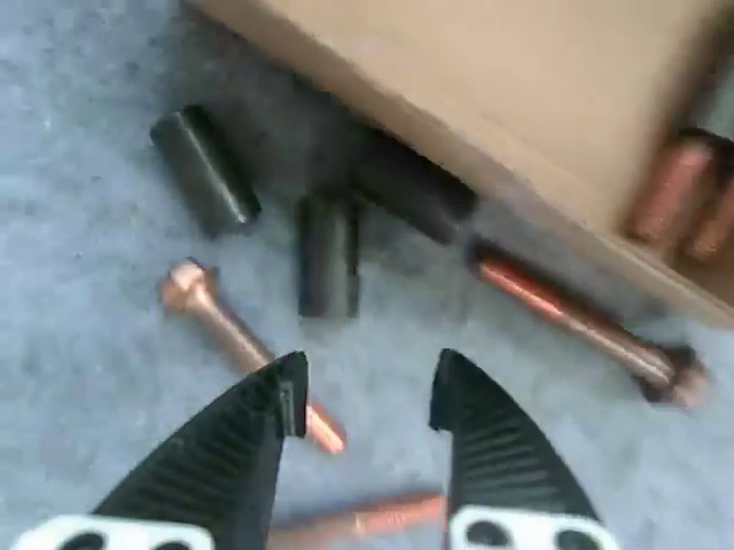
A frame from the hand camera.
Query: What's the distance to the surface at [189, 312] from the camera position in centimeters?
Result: 16.1 cm.
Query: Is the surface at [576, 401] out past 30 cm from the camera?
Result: No.
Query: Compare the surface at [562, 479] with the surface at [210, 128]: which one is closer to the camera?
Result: The surface at [562, 479].
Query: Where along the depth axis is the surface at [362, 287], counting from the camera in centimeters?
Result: 16.8 cm.
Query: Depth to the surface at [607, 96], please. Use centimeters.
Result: 15.5 cm.
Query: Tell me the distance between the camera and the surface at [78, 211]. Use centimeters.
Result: 16.7 cm.
